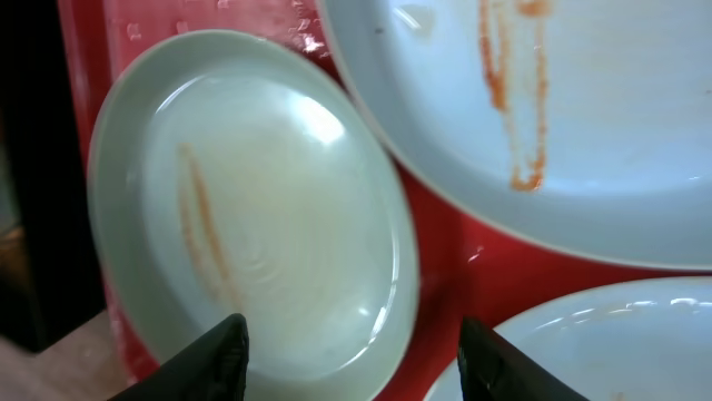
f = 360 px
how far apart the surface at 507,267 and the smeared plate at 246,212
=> 123 millimeters
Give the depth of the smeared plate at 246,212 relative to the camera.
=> 183 millimeters
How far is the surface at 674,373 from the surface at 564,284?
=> 42 millimeters
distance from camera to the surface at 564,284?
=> 126 millimeters
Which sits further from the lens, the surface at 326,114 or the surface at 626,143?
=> The surface at 326,114
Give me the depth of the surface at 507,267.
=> 134 millimeters
